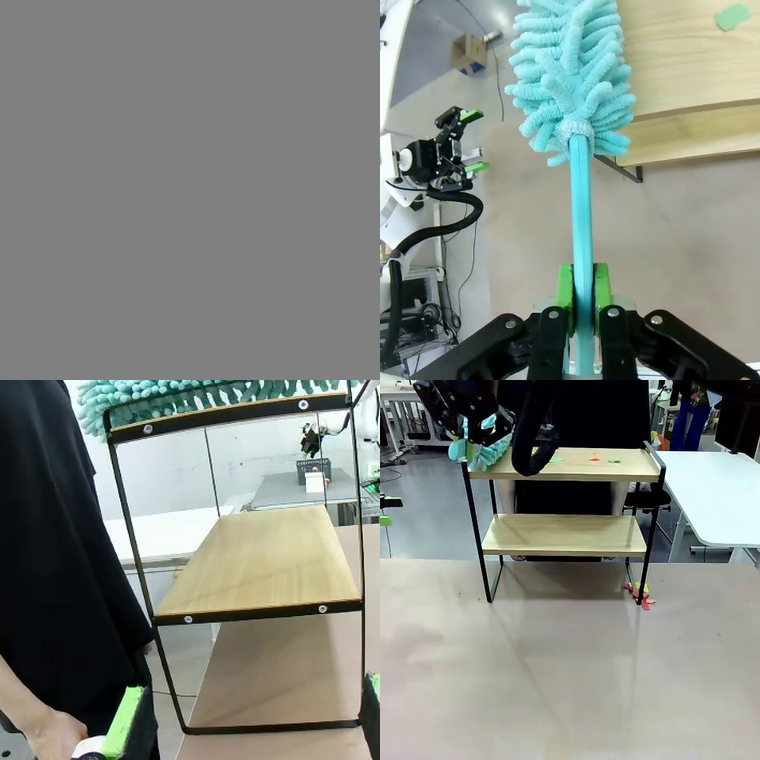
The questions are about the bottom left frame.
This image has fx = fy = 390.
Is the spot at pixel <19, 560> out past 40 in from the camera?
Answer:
No
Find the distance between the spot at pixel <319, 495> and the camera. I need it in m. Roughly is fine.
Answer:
Roughly 1.94 m from the viewpoint.
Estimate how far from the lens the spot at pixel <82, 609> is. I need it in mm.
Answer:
It's 523 mm away.
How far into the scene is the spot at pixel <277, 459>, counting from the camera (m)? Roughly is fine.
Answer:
Around 3.38 m.
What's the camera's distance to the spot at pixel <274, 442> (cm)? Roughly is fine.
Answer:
334 cm from the camera.
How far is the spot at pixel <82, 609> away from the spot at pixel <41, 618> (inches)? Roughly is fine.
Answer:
Straight line: 3 in.
